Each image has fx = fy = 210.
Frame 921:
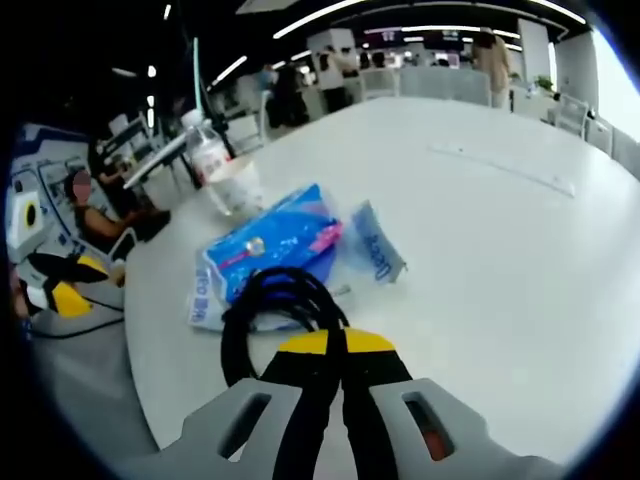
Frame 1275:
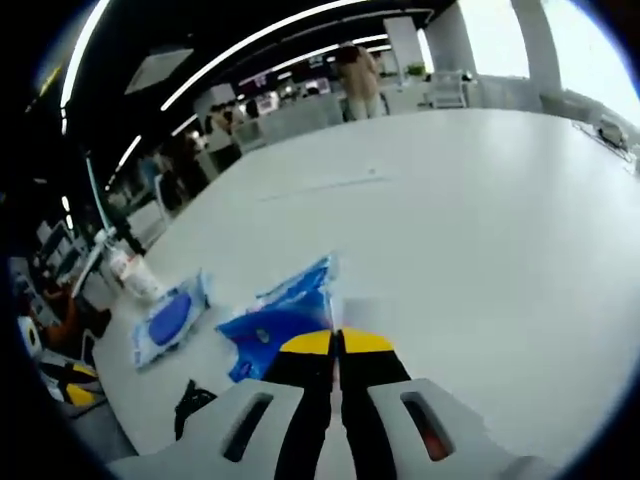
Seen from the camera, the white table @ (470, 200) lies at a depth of 24.8 centimeters.
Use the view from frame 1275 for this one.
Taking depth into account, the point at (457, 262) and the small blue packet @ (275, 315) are 17.9 centimeters apart.
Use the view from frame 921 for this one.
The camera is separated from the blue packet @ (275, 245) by 20.3 centimeters.
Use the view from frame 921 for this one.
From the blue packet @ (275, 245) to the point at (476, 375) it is 20.4 centimeters.
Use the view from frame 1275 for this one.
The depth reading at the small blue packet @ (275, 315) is 14.4 centimeters.
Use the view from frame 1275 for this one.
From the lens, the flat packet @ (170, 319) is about 23.2 centimeters away.
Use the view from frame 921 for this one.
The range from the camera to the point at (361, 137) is 43.6 centimeters.
